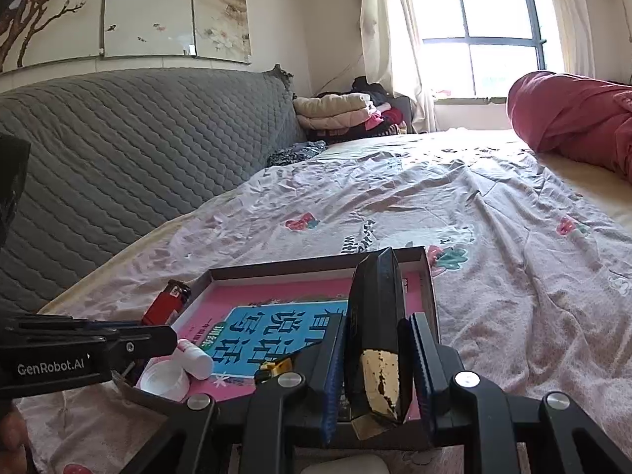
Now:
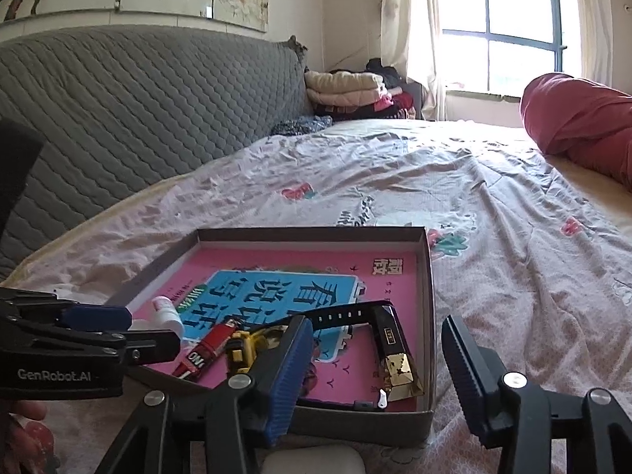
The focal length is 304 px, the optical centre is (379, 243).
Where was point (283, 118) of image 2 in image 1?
[278, 148]
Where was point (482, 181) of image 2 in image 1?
[476, 191]
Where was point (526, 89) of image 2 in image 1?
[511, 92]
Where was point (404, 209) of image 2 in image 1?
[404, 229]
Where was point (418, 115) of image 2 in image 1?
[409, 129]
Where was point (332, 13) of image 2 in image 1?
[312, 36]
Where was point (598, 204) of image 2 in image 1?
[592, 198]
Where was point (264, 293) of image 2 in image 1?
[281, 324]
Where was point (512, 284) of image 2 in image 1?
[512, 290]
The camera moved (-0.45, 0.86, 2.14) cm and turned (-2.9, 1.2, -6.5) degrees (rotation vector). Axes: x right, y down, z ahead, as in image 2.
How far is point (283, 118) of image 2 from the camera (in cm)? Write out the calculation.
Same point in image 1: (278, 148)
Lens distortion: too large to triangulate
Depth by eye ≈ 146.6 cm
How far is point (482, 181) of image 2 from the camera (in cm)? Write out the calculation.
Same point in image 1: (476, 191)
Lens distortion: small
With the camera's turn undone = (476, 191) rotated by (2.9, -1.2, 6.5) degrees = (476, 186)
Disparity in x = 476 − 482 = -6 px, too small to triangulate
Depth by eye ≈ 53.4 cm
